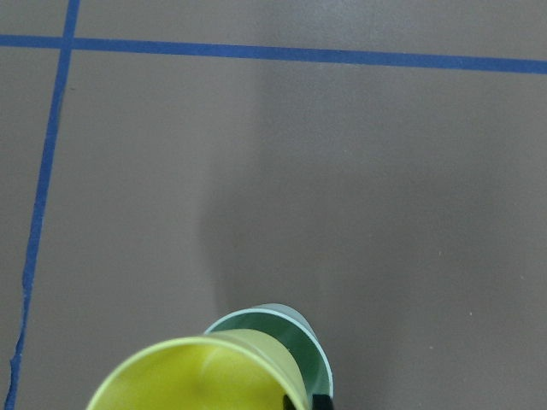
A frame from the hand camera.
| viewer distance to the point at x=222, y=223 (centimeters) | 30 |
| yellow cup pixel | x=197, y=376 |
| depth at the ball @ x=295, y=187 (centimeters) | not in the image |
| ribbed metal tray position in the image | no ribbed metal tray in view |
